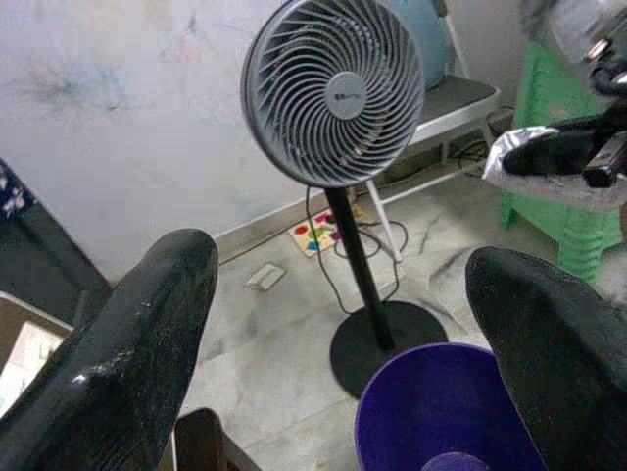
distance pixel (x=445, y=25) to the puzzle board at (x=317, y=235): 76.2 cm
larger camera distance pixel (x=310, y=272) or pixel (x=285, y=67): pixel (x=310, y=272)
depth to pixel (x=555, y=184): 25.7 cm
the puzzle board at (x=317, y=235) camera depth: 138.4 cm
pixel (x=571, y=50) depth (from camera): 72.8 cm
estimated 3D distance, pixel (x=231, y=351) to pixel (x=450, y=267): 65.6 cm
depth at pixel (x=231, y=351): 111.2 cm
